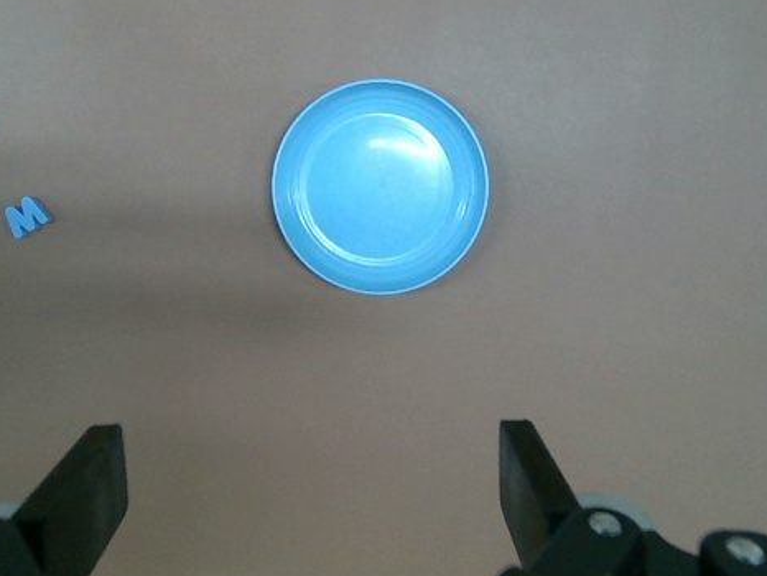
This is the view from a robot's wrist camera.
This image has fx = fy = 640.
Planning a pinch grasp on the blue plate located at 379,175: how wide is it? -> about 19.8 cm
